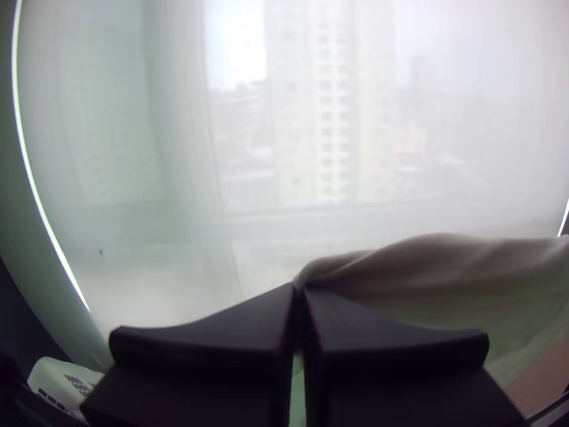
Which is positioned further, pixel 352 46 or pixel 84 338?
pixel 84 338

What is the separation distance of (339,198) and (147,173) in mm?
474

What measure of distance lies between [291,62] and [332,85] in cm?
10.2

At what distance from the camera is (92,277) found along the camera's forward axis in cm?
73.0

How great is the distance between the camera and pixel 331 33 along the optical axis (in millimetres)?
491

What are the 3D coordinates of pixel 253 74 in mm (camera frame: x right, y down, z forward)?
(-69, -296, 527)

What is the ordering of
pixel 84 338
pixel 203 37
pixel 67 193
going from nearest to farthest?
pixel 203 37
pixel 67 193
pixel 84 338

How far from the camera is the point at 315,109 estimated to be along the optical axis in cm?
56.2

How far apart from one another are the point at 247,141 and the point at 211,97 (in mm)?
129

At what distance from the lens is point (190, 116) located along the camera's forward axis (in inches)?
21.99

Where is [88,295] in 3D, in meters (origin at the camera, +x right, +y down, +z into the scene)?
(-0.715, 0.289, 0.767)

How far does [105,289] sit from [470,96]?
1.226 metres

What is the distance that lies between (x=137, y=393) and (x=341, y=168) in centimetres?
62.0

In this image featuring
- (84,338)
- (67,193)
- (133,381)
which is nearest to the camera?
(133,381)

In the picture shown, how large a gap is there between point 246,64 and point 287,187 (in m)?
0.298

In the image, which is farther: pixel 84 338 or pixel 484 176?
pixel 84 338

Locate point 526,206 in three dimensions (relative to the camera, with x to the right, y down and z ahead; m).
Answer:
(0.836, -0.029, 0.667)

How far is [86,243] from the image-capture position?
0.673 metres

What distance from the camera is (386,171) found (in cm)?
62.3

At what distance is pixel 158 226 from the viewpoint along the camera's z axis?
0.661 m

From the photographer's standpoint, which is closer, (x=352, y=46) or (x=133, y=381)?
(x=133, y=381)

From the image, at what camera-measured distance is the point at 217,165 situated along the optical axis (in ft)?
1.994

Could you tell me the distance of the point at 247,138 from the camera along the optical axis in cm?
58.6
